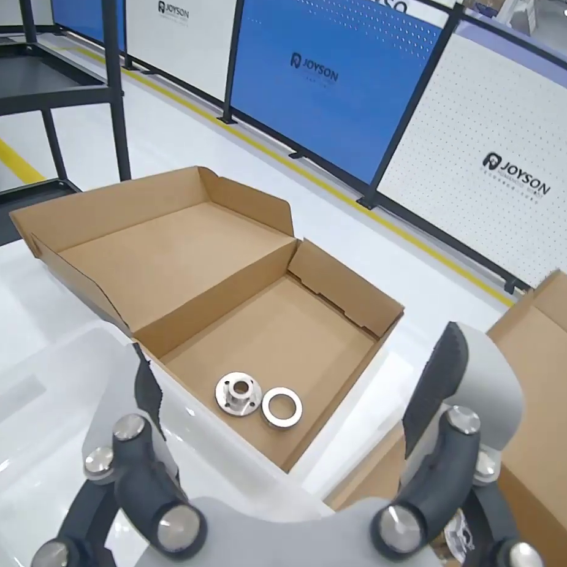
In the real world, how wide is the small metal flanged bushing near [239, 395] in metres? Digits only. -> 0.049
